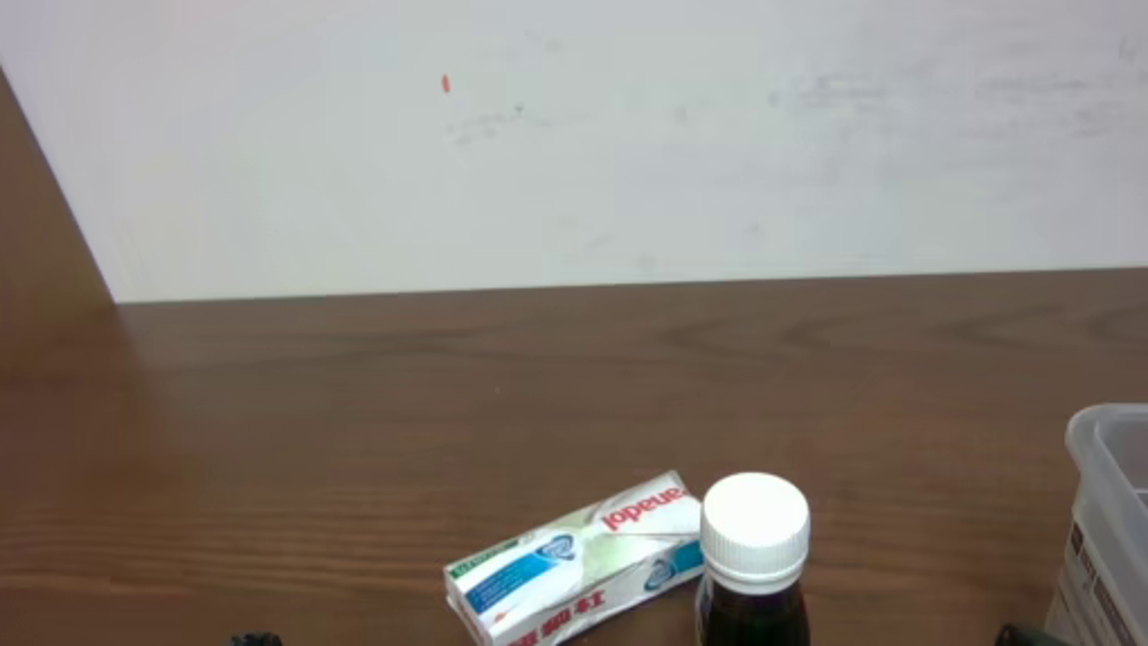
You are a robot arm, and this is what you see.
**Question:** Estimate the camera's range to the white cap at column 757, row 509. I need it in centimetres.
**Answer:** 19.7

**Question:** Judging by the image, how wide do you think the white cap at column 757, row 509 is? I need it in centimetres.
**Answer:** 2.7

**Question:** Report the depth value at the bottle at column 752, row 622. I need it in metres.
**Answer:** 0.199

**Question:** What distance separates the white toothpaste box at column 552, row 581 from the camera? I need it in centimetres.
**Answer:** 28.9

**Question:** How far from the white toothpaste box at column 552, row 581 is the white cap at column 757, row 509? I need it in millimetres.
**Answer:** 120

